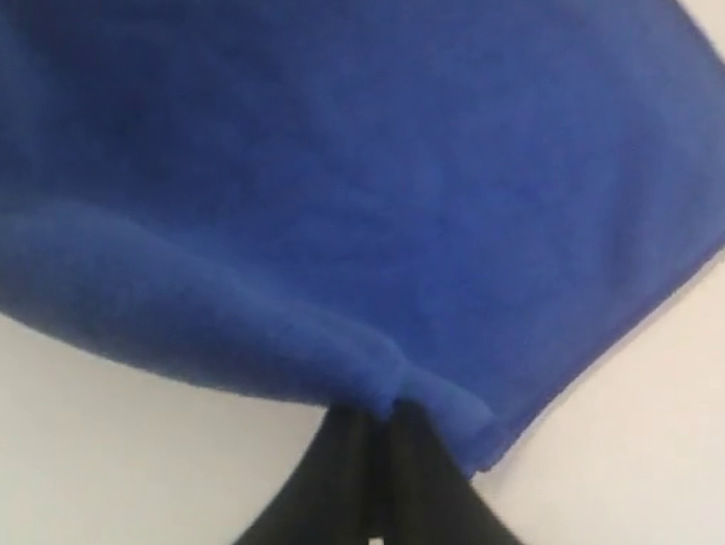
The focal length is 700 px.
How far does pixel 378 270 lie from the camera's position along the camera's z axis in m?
0.25

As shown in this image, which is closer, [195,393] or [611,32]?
[195,393]

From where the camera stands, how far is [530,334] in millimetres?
260

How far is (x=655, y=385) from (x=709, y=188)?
0.09m

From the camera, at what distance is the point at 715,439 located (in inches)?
11.21

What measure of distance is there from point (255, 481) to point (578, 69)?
216 millimetres

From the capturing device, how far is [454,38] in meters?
0.29

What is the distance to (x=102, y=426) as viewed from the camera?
0.22 m

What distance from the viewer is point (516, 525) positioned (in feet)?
0.82

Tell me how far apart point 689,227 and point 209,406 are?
0.21 m

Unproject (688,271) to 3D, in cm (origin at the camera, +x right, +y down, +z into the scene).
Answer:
(13.6, 0.0, 29.4)

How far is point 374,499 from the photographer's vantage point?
10.2 centimetres

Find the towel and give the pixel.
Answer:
[350, 168]

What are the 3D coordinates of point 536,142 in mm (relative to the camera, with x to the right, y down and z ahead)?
(71, -53, 288)

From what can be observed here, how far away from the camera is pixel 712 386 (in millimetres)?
292

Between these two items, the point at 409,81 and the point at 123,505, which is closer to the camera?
the point at 123,505

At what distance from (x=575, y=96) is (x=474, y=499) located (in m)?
0.25
